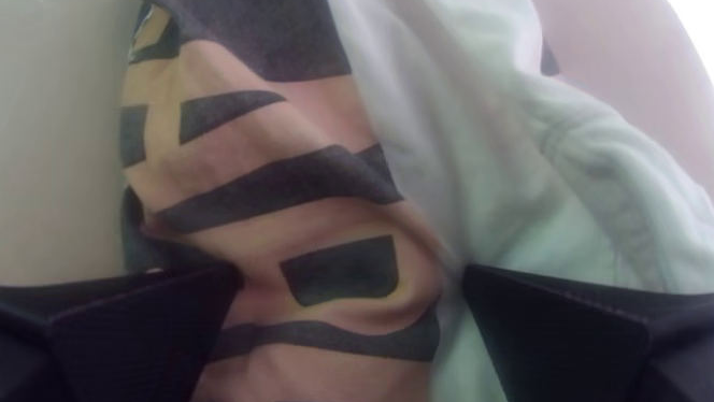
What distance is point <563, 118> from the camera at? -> 9.3 centimetres.
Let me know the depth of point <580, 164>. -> 9.4 centimetres.
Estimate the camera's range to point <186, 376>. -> 7.5 centimetres.
